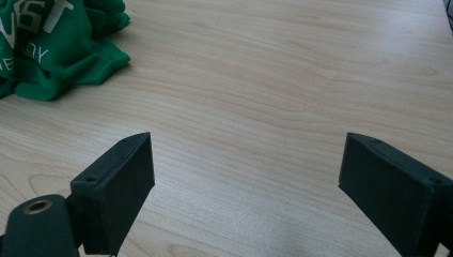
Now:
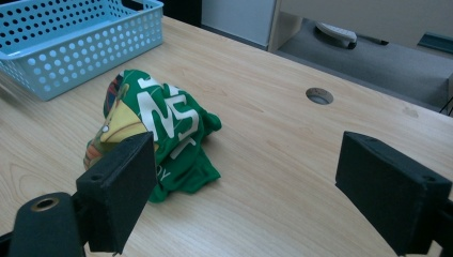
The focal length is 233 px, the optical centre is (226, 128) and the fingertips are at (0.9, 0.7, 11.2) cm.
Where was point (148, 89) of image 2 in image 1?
out of view
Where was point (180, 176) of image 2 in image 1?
[71, 60]
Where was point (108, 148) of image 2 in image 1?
out of view
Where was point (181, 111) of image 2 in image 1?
out of view
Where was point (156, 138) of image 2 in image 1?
out of view
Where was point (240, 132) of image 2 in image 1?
[160, 20]
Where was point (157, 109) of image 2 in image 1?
out of view
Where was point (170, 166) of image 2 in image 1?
[46, 42]
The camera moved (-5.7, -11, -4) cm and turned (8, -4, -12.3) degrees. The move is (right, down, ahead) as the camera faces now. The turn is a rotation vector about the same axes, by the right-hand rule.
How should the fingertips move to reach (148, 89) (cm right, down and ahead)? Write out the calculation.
Same point in image 1: out of view, so can't triangulate
Estimated depth ~ 21.0 cm
Right of the camera = (x - centre x) * depth / focal length = (148 - 226) * 21.0 / 233 = -7.0 cm
Down from the camera = (y - centre y) * depth / focal length = (89 - 128) * 21.0 / 233 = -3.5 cm
From the fingertips = (right, down, depth) - fingertips = (-7.0, -3.5, 21.0) - (0.9, 0.7, 11.2) = (-7.9, -4.2, 9.8) cm
Between the fingers? no
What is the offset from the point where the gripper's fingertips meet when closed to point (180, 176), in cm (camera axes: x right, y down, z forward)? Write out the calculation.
Same point in image 1: (71, 60)
Lens distortion: small
Without the rotation = (71, 60) rotated by (-8, 4, 12.3) degrees = (112, 69)
Parallax in y = 69 - 176 = -107 px
Pixels from centre = 69 - 128 = -59 px
Depth = (focal length * move down - pixels from centre * move ahead) / parallax = (233 * (-11) - (-59) * (-4)) / (-107) = (-2563 - 236) / (-107) = -2799 / (-107) = 26.2 cm
Right of the camera = (x - centre x) * depth / focal length = (180 - 226) * 26.2 / 233 = -5.2 cm
Down from the camera = (y - centre y) * depth / focal length = (176 - 128) * 26.2 / 233 = 5.4 cm
From the fingertips = (right, down, depth) - fingertips = (-5.2, 5.4, 26.2) - (0.9, 0.7, 11.2) = (-6.1, 4.7, 15.0) cm
Between the fingers? no
